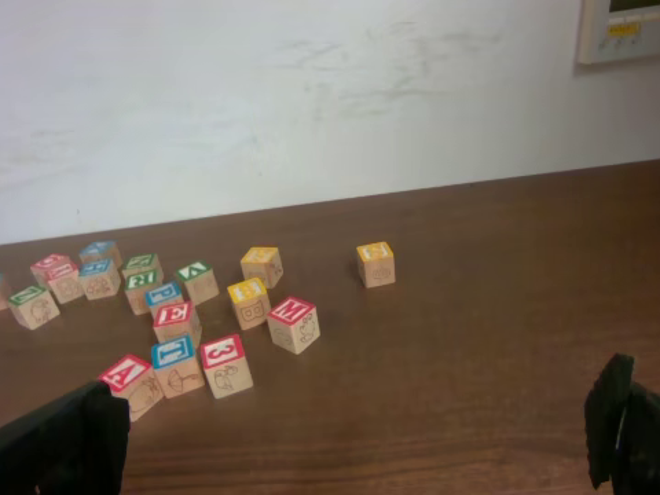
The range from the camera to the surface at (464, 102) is 574 mm.
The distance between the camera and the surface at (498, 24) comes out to 529 mm.
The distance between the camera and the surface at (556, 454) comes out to 261 mm.
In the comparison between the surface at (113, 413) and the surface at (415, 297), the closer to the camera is the surface at (113, 413).
